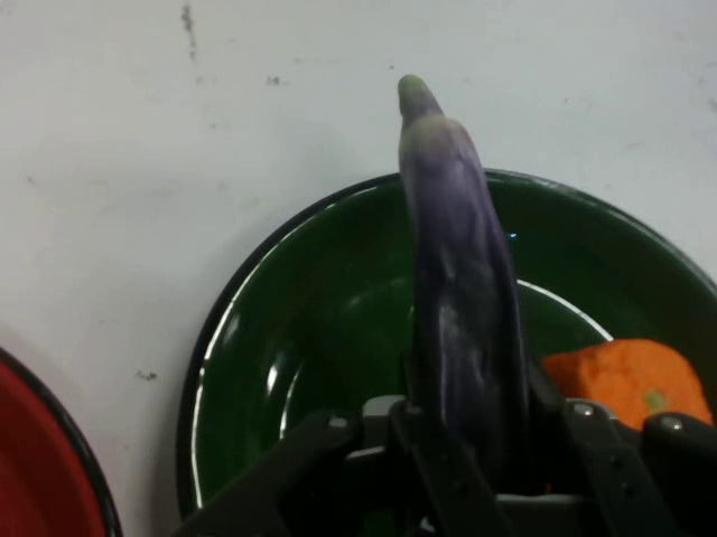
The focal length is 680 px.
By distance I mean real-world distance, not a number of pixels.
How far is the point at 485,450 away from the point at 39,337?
0.632ft

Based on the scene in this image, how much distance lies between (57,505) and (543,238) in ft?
0.679

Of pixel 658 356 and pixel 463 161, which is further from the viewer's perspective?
pixel 658 356

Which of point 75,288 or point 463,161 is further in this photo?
point 75,288

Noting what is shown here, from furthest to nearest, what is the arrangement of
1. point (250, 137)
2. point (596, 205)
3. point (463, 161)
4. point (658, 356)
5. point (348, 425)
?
point (250, 137)
point (596, 205)
point (658, 356)
point (463, 161)
point (348, 425)

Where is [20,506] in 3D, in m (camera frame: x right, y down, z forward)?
(-0.114, 0.081, 0.230)

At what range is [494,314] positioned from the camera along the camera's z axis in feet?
0.514

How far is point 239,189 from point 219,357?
0.098 metres

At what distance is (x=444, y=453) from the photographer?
11.3 centimetres

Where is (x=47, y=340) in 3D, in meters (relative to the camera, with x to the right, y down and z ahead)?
(-0.121, 0.028, 0.265)

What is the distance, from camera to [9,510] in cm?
23.1

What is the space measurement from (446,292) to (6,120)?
25.0 centimetres

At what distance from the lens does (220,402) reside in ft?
0.771

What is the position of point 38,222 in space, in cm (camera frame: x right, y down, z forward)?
(-13.6, -1.9, 29.0)

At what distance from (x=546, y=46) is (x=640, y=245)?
151mm

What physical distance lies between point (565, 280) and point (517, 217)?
0.115 feet

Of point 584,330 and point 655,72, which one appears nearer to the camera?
point 584,330

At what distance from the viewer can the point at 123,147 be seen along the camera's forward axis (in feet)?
1.026

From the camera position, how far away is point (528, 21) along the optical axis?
0.381 m

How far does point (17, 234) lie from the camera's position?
286 millimetres

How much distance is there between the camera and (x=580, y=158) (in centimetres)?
33.9

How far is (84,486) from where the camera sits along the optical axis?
0.212 meters

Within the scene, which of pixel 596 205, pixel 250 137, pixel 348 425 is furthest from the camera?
pixel 250 137
